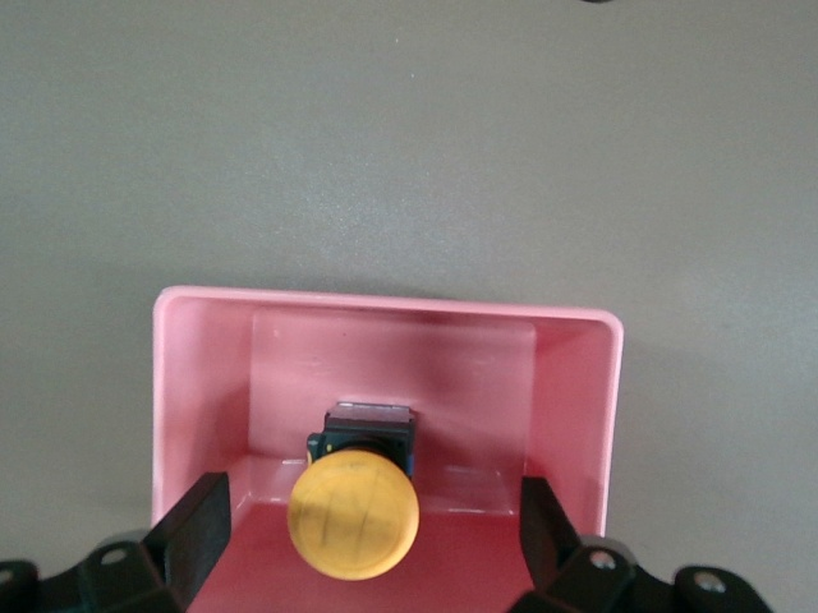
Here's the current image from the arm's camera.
The left-right offset of the pink bin located at 192,383 with respect to the end effector is 0.065 m to the left.
Centering the tool tip on the yellow button located at 353,516 calls for a sideways translation of 0.006 m to the left.
In the gripper frame, the vertical correction needed to align with the pink bin located at 192,383 is 0.033 m up.
Ignoring sideways offset, the pink bin located at 192,383 is ahead of the fingertips along the gripper's axis by 0.010 m.
